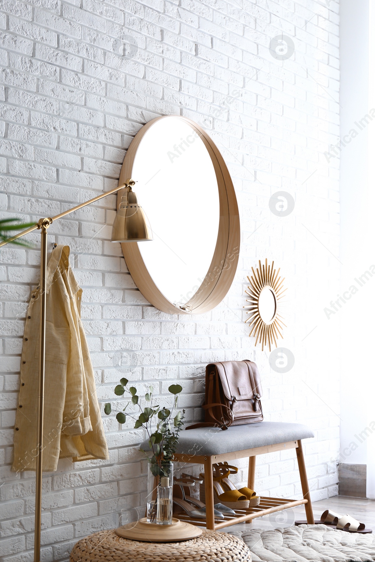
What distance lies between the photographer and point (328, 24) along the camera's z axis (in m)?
4.36

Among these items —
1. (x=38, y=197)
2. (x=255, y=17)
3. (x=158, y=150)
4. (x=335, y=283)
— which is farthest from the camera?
(x=335, y=283)

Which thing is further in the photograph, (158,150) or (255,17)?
(255,17)

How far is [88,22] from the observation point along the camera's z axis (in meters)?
2.68

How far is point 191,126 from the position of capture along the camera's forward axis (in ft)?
10.4

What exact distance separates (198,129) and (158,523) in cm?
167

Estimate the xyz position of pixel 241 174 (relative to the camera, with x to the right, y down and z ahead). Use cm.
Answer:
(26, -52, 354)

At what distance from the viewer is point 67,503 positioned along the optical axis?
2518 mm

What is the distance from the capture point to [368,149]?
4.27 metres

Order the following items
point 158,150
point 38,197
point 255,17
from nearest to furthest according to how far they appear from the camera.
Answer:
1. point 38,197
2. point 158,150
3. point 255,17

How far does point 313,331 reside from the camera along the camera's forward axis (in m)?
4.10

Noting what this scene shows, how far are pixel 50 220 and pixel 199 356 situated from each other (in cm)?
118

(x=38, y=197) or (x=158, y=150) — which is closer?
(x=38, y=197)

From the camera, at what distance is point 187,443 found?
2.70m

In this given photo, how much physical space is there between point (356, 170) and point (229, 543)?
2.64 m

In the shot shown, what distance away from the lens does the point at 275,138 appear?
383cm

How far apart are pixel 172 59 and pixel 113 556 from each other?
200cm

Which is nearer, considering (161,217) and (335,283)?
(161,217)

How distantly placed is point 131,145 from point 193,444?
3.82 feet

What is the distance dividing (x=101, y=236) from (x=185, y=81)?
909 mm

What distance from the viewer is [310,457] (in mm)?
3963

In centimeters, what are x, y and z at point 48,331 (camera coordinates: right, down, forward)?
(-46, 17, 239)

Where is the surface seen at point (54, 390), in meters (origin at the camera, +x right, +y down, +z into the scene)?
(-0.43, 0.36, 2.38)
